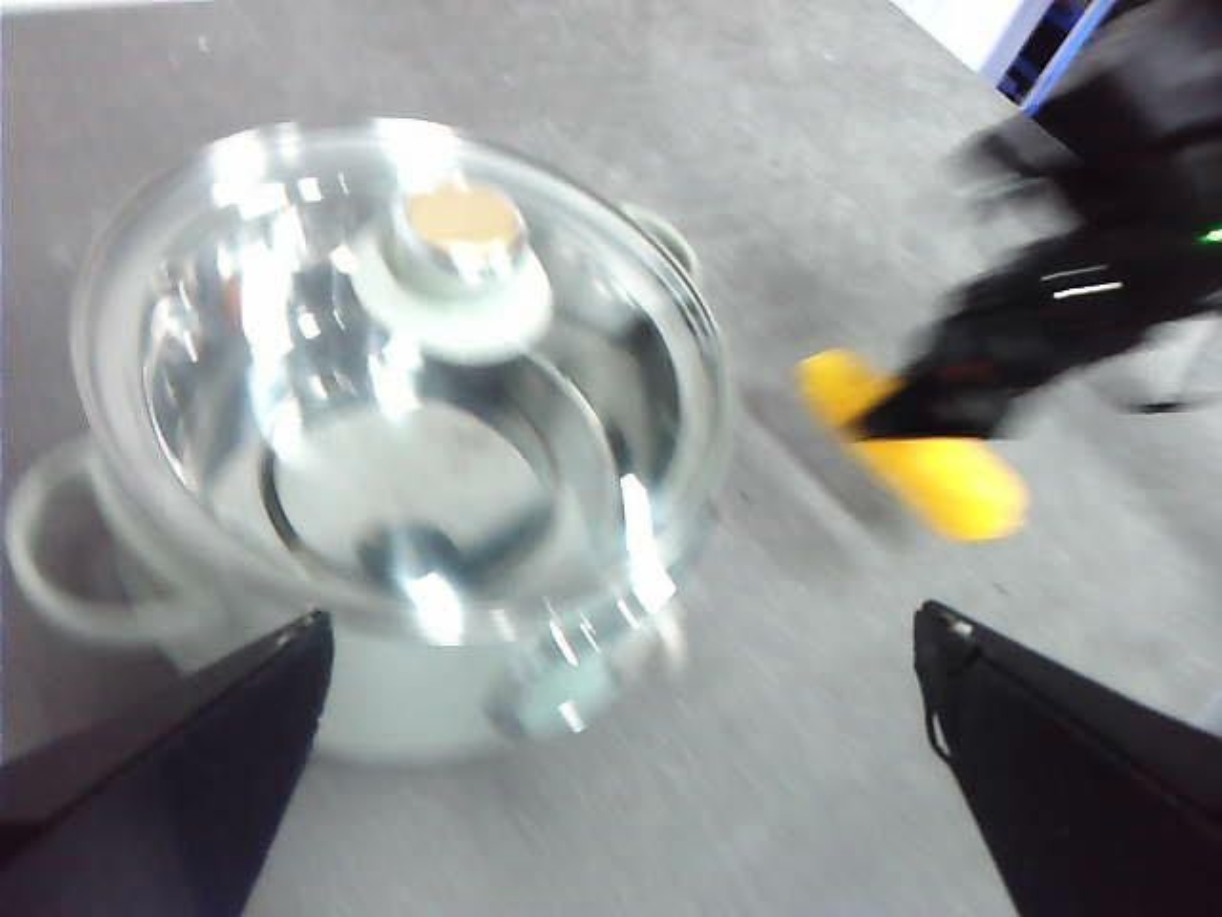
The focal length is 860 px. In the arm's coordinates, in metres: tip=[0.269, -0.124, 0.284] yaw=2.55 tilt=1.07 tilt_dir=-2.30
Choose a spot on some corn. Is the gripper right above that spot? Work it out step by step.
Corn: pixel (919, 461)
Going straight down, the gripper lands: below the image
Gap right in the image ~ 0.196 m
Gap up in the image ~ 0.215 m
Image right, in the arm's axes = (cos(yaw), sin(yaw)) = (cos(2.55), sin(2.55)) = (-0.830, 0.558)
Image up, in the arm's axes = (-sin(yaw), cos(yaw)) = (-0.558, -0.830)
Move = gap right * image right + gap up * image up = 0.196 * (-0.830, 0.558) + 0.215 * (-0.558, -0.830) = (-0.283, -0.069) m
Goal = tip + move = (0.269, -0.124) + (-0.283, -0.069) = (-0.014, -0.193) m
Length of the move = sqrt((-0.283)**2 + (-0.069)**2) = 0.291 m
Lined up (within 0.02 m)? 0.291 >= 0.02, so no
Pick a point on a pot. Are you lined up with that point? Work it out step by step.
Pot: pixel (413, 667)
Going straight down, the gripper lands: below the image
Gap right in the image ~ -0.033 m
Gap up in the image ~ 0.066 m
Image right, in the arm's axes = (cos(yaw), sin(yaw)) = (cos(2.55), sin(2.55)) = (-0.830, 0.558)
Image up, in the arm's axes = (-sin(yaw), cos(yaw)) = (-0.558, -0.830)
Move = gap right * image right + gap up * image up = -0.033 * (-0.830, 0.558) + 0.066 * (-0.558, -0.830) = (-0.009, -0.073) m
Goal = tip + move = (0.269, -0.124) + (-0.009, -0.073) = (0.260, -0.197) m
Length of the move = sqrt((-0.009)**2 + (-0.073)**2) = 0.074 m
Lined up (within 0.02 m)? 0.074 >= 0.02, so no
